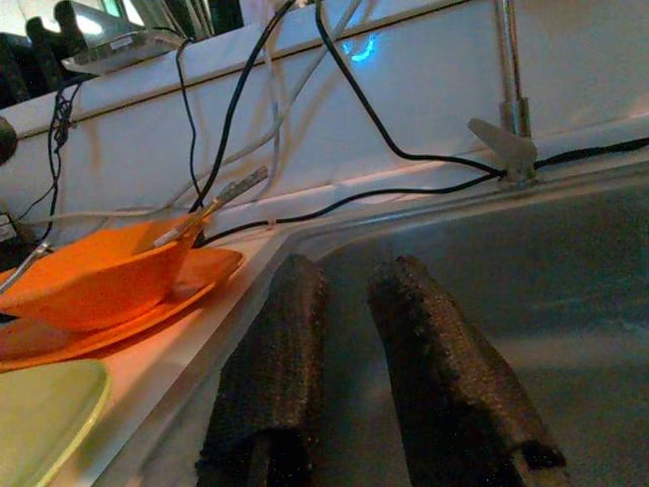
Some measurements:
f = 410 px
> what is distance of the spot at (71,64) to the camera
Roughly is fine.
46 cm
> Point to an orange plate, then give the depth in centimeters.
(122,310), 32 cm
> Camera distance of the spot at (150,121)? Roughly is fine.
50 cm
